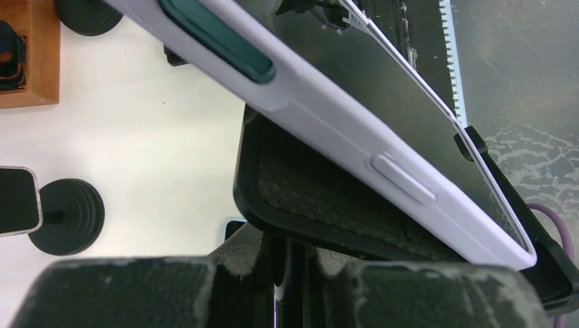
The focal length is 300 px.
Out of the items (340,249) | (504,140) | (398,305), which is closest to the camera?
(398,305)

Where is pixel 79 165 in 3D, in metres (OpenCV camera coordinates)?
(-0.327, 0.001, 0.445)

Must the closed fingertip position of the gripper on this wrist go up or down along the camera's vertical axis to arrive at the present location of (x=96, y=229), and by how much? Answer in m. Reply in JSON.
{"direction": "down", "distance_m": 0.074}

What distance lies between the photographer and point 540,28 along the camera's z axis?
0.414 m

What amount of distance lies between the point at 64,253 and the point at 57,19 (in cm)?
36.5

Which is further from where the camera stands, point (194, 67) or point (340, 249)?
point (194, 67)

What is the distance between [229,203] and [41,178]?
29.9 centimetres

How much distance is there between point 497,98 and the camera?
407 mm

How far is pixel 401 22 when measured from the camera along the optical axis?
0.430 metres

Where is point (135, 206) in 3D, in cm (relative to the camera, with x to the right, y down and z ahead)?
(-23.3, 6.1, 43.1)

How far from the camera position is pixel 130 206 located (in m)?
0.432

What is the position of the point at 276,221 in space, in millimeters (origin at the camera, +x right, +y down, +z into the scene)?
(-5, 14, 76)

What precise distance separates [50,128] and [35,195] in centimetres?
17.1

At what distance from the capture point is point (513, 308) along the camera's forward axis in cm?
3.2

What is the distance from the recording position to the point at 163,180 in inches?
17.02

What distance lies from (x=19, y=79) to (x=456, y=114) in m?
0.618

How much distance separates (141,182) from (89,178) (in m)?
0.083

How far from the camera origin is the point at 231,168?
426 millimetres

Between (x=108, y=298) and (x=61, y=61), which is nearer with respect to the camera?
(x=108, y=298)

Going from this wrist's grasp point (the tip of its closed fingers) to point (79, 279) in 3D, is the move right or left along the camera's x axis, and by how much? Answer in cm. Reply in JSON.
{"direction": "left", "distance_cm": 2.3}

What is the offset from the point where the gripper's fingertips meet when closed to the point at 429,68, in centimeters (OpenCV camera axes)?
(19.5, -15.6, 27.0)

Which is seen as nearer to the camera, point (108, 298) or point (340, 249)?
point (108, 298)

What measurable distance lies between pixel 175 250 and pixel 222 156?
150mm

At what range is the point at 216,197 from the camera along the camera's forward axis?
1.389 feet

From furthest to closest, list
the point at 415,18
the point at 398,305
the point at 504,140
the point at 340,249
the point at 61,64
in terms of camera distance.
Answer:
the point at 61,64, the point at 415,18, the point at 504,140, the point at 340,249, the point at 398,305

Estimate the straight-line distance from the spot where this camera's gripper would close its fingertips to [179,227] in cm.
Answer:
32.6

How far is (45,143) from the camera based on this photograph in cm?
45.3
